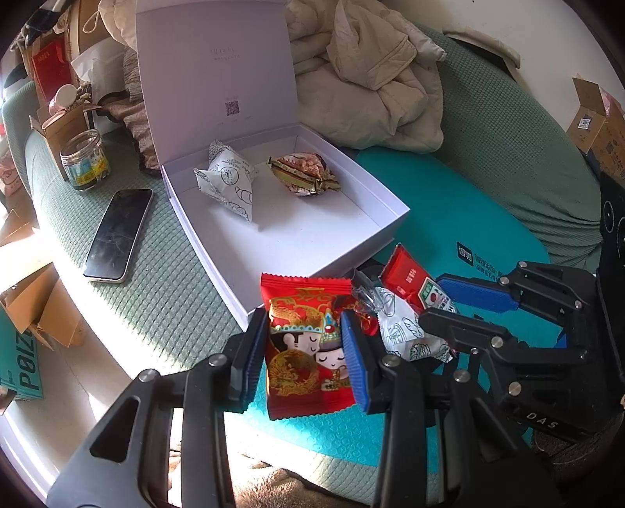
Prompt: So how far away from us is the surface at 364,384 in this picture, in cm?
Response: 6.9

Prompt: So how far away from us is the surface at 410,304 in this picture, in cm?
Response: 13.1

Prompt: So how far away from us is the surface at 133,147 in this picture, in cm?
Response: 33.2

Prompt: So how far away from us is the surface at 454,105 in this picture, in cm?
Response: 42.8

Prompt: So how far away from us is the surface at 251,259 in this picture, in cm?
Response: 25.9

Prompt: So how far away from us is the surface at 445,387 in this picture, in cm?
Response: 6.1

